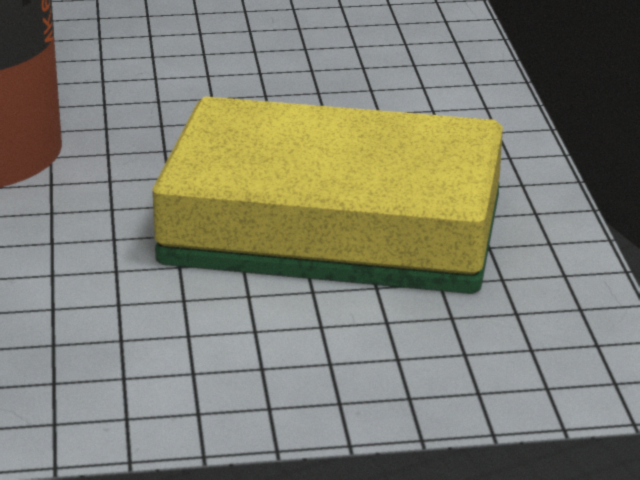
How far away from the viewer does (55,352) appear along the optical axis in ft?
1.67

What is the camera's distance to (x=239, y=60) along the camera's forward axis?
2.207 feet

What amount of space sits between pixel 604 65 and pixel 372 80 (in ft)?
6.53

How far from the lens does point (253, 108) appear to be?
57.9 cm

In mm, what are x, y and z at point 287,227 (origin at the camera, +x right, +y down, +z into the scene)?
(-9, -4, 534)

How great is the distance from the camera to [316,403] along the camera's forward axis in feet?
1.60

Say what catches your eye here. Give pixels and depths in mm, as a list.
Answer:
- sponge [330,194]: 532 mm

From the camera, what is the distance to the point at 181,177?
540 mm

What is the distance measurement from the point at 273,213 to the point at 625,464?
12.8cm

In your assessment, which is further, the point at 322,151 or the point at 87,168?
the point at 87,168

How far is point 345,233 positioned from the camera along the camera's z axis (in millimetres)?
532

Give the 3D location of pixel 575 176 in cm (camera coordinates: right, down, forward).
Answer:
(8.2, -2.0, 59.8)

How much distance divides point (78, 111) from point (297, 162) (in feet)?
0.39

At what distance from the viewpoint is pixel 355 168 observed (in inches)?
21.48

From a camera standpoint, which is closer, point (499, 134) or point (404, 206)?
point (404, 206)

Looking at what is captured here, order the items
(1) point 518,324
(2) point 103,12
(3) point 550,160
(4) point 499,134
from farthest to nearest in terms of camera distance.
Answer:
(2) point 103,12, (3) point 550,160, (4) point 499,134, (1) point 518,324

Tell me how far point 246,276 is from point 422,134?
0.232 ft

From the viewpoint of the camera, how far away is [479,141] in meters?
0.56
